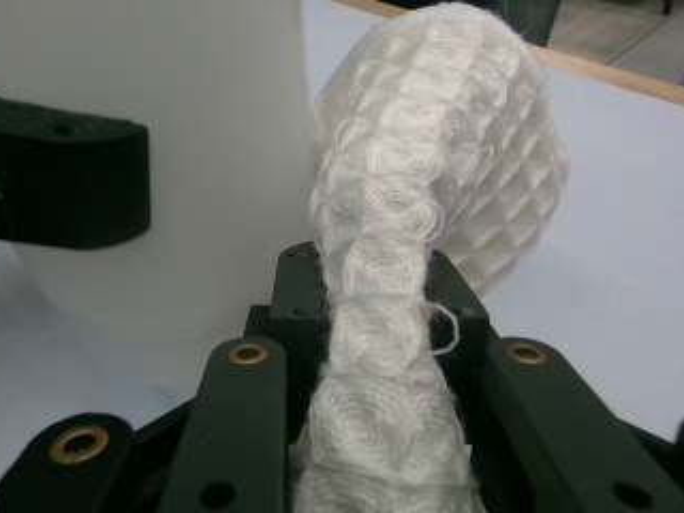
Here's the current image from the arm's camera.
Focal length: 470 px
When point <505, 169> and point <653, 362> are compared by distance to the camera, the closer is point <505, 169>.
The camera sees the cloth seen at <426, 161> at a depth of nine centimetres.
Between point <238, 306> and point <597, 39>, the object deeper in the scene is point <597, 39>.
Of point <616, 35> and point <524, 400>, the lower depth value goes to point <524, 400>.
